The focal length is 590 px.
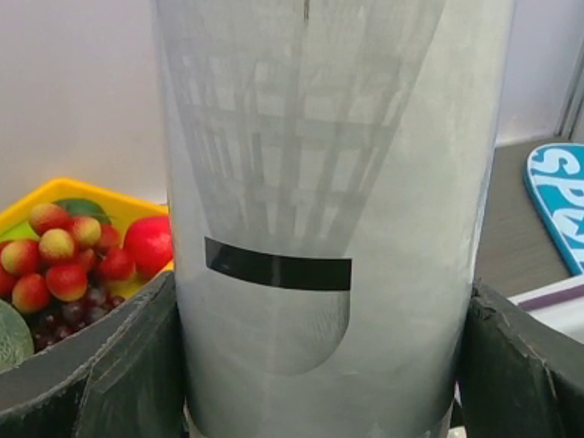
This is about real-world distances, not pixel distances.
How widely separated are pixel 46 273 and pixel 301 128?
1.880 feet

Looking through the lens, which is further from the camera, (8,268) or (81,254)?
(81,254)

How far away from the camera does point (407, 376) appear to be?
108 mm

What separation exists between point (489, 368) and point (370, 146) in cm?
5.0

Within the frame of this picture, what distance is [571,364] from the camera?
8.4cm

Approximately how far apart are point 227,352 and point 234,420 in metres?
0.016

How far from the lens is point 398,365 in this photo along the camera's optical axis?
106 mm

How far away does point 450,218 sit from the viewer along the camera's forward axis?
10.0 cm

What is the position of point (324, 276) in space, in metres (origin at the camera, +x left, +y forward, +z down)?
(-0.005, 0.097, 0.009)

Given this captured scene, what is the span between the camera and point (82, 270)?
625 millimetres

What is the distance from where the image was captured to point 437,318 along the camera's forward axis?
10.7 centimetres

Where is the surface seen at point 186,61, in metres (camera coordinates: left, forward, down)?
(0.016, 0.092, -0.024)

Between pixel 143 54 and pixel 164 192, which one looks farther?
pixel 164 192

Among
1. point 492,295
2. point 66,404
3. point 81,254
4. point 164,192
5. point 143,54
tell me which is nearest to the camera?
point 66,404

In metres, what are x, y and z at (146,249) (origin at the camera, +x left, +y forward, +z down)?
(0.166, 0.688, 0.035)

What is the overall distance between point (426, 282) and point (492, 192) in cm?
88.2

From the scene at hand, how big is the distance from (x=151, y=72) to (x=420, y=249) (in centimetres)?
74.6

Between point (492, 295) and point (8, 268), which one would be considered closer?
point (492, 295)

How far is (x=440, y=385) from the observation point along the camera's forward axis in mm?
116

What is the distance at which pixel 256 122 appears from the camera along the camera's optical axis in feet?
0.293

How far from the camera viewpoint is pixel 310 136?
3.47 inches

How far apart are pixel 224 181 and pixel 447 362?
58 mm

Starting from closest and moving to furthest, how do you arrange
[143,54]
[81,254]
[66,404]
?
[66,404]
[81,254]
[143,54]
